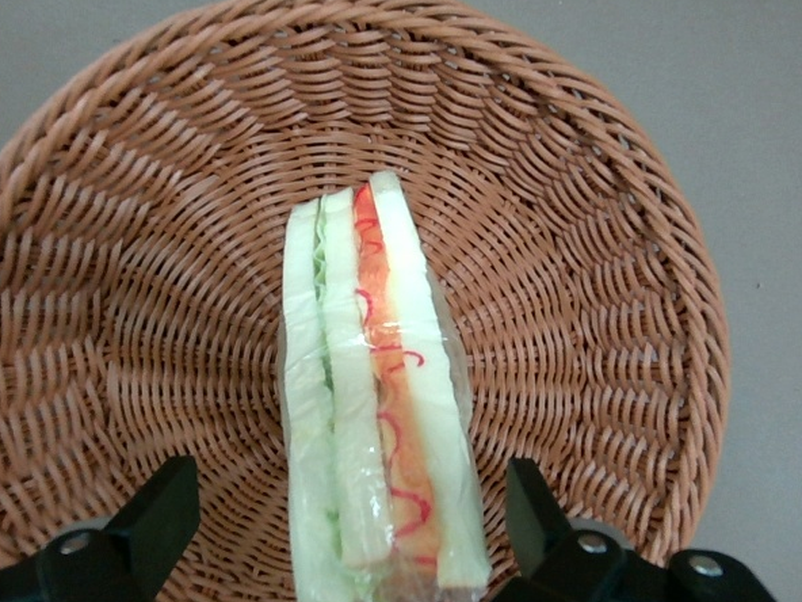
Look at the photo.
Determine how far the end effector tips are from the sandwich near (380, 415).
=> 30 millimetres
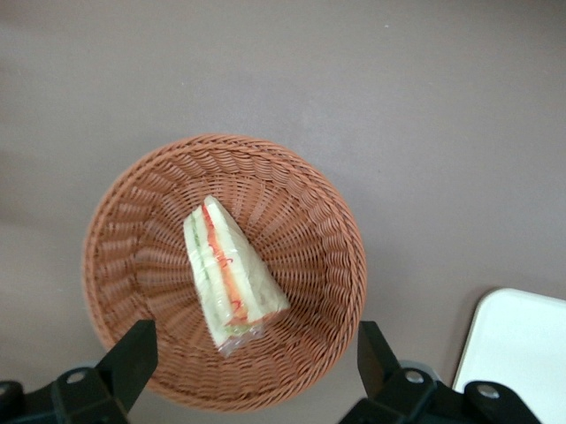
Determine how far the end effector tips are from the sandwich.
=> 143 millimetres
